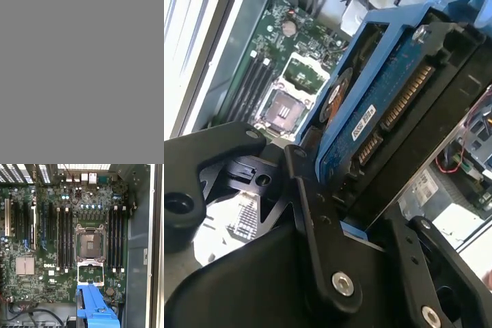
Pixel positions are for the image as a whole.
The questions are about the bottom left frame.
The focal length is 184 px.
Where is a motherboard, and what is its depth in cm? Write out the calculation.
Position in the image: (62, 237)
Edges: (0, 241), (126, 241)
Size in the image = 126 - 0 = 126 px
Real size ≈ 31.2 cm
Distance from the camera = focal length × real size / size in the image = 184 × 31.2 / 126 = 45.6 cm
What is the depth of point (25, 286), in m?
0.464
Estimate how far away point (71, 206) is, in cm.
44.9
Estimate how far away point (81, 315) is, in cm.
12.5
